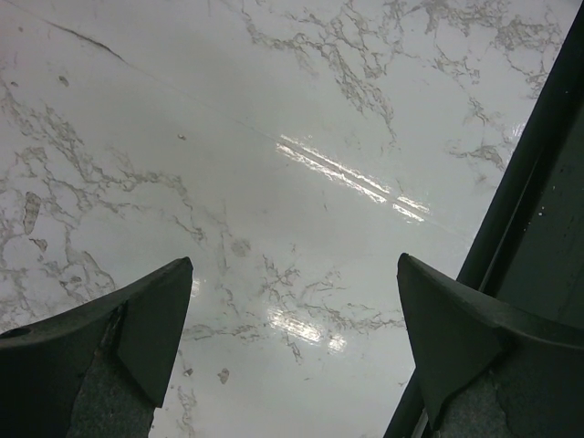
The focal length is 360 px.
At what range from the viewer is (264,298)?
25.9 cm

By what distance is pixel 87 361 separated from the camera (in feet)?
0.247

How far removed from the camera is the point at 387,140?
271mm

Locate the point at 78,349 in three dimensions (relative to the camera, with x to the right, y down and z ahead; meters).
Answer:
(-0.045, 0.026, 0.072)

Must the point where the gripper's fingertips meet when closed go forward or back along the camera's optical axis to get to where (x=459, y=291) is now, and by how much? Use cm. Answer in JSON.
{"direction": "back", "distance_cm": 4.6}

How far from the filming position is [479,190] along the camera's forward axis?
11.39 inches

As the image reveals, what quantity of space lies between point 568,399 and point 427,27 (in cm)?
28.4

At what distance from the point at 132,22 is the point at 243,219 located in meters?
0.148

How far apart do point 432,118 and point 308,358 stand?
0.207 metres

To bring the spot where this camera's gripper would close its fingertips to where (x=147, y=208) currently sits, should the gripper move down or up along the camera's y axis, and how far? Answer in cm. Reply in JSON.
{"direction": "up", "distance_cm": 2.7}

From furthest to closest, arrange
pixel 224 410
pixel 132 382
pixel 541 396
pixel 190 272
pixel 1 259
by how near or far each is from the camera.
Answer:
pixel 224 410, pixel 1 259, pixel 190 272, pixel 132 382, pixel 541 396

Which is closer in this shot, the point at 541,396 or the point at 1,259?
the point at 541,396

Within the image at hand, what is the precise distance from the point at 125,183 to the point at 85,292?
0.251 feet

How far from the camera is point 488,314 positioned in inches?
3.40

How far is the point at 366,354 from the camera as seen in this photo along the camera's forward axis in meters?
0.278

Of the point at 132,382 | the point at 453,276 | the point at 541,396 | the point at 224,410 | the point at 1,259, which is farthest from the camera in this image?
the point at 453,276

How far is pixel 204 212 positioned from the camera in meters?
0.247

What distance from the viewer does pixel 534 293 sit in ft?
0.985

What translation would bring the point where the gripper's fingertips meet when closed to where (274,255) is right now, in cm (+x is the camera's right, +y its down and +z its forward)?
(-1.5, 0.6, 10.9)

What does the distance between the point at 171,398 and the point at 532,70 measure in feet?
1.245

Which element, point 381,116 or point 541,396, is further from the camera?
point 381,116

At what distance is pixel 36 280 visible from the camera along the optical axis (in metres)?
0.229

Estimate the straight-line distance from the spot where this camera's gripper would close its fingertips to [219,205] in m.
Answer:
0.116

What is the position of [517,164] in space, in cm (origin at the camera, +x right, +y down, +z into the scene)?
(18.4, -4.7, 29.7)

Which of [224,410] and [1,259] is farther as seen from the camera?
[224,410]

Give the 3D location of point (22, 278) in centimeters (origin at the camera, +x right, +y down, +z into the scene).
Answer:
(-17.6, 3.7, 22.7)

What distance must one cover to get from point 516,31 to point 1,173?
39.0 cm
